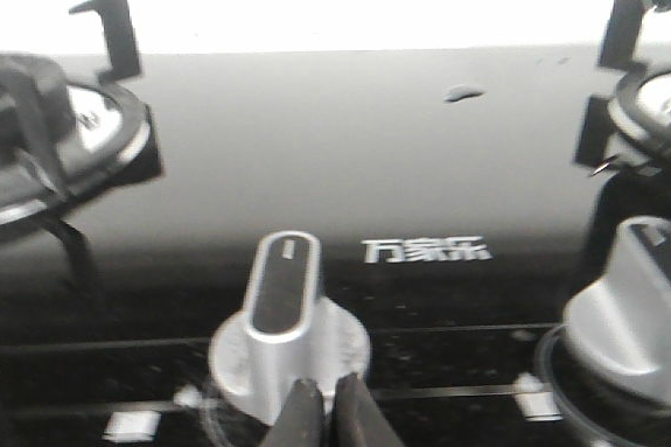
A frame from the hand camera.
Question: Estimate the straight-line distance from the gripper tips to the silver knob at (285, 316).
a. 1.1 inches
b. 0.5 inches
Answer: a

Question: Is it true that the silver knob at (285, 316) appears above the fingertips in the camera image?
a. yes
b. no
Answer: a

